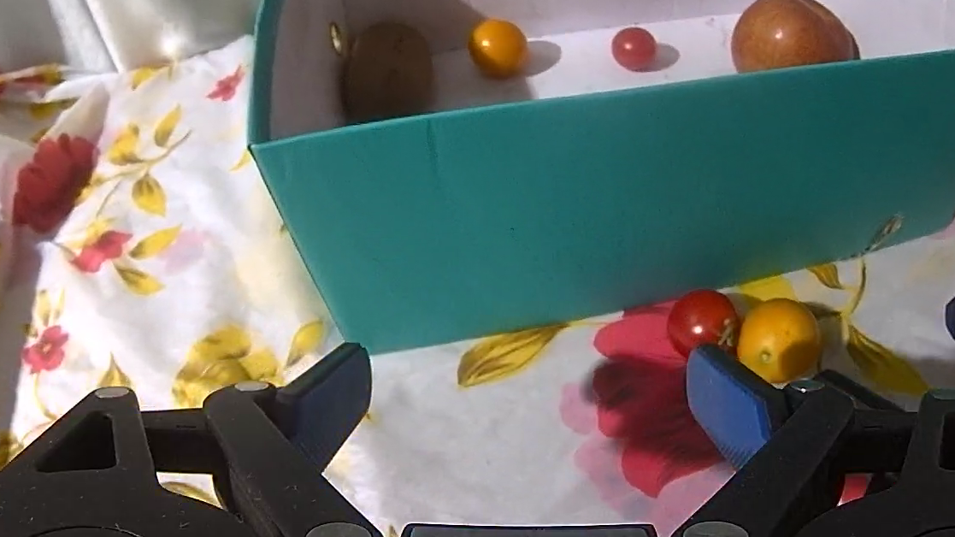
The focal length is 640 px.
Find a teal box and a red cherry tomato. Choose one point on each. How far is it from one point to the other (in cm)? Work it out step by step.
Teal box: at (634, 197), depth ≈ 19.9 cm
Red cherry tomato: at (703, 319), depth ≈ 21.8 cm
Gap in the image plane ≈ 5.2 cm
Depth gap = 21.8 - 19.9 = 1.9 cm
Total distance = √(gap in the image plane² + depth gap²) = √(5.2² + 1.9²) = 5.5 cm
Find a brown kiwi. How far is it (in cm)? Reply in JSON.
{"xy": [386, 68], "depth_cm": 31.6}
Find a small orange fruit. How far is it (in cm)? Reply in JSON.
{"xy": [780, 338], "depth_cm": 20.5}
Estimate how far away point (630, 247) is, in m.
0.218
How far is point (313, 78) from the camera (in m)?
0.276
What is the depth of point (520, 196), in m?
0.190
